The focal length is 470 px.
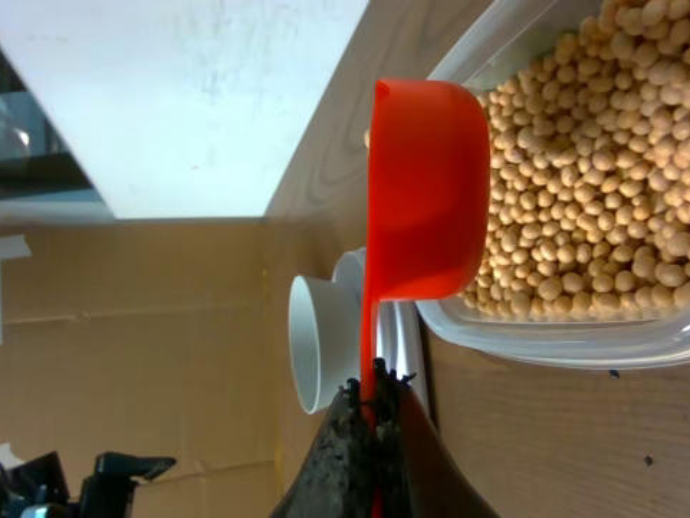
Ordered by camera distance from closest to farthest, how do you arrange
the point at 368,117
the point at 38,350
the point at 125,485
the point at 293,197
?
the point at 368,117 < the point at 125,485 < the point at 293,197 < the point at 38,350

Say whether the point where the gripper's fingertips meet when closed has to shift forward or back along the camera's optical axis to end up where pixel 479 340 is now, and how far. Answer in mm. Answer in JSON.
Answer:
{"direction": "forward", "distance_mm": 86}

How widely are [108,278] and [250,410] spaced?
1.534 ft

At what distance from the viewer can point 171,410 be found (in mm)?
1113

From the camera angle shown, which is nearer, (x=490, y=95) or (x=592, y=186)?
(x=592, y=186)

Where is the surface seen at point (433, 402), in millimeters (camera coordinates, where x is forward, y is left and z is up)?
(368, -71, -114)

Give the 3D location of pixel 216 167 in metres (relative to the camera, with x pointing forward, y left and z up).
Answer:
(0.871, 0.237, 0.169)

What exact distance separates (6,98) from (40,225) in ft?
1.47

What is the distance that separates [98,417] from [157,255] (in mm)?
393

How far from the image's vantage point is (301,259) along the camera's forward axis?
0.82 meters

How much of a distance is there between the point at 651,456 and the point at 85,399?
1.16 meters

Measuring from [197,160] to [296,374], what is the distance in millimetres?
519

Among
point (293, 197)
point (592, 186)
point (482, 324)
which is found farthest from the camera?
point (293, 197)

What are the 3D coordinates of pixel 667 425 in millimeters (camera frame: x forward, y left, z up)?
(180, -129, -66)

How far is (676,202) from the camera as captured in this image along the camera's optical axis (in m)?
0.13

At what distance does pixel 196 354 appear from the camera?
3.783 ft

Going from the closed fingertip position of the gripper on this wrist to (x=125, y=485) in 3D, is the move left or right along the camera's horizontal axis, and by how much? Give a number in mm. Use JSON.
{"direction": "left", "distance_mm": 252}

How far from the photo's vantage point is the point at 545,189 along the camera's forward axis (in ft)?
0.57

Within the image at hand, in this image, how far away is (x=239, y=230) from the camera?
1237 millimetres

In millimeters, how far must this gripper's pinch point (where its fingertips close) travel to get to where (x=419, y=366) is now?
282

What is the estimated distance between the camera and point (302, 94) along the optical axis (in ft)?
2.06

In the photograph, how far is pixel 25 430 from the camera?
1028mm

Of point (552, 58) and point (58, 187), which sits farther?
point (58, 187)

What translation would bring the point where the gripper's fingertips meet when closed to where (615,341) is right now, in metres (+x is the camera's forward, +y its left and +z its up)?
(0.026, -0.069, 0.012)

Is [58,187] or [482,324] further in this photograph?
[58,187]

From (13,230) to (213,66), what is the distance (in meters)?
0.83

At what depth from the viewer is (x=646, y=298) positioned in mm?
141
